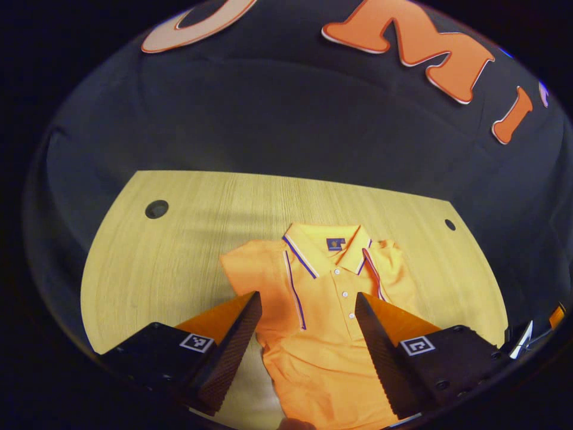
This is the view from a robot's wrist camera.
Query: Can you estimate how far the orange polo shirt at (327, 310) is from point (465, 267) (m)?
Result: 0.472 m.
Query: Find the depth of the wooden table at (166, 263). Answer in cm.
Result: 27.9 cm.
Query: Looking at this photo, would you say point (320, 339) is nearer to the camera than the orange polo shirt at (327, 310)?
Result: Yep.
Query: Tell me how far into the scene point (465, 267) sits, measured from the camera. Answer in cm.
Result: 35.4 cm.
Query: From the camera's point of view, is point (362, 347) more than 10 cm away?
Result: Yep.
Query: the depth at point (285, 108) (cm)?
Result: 31.5 cm.
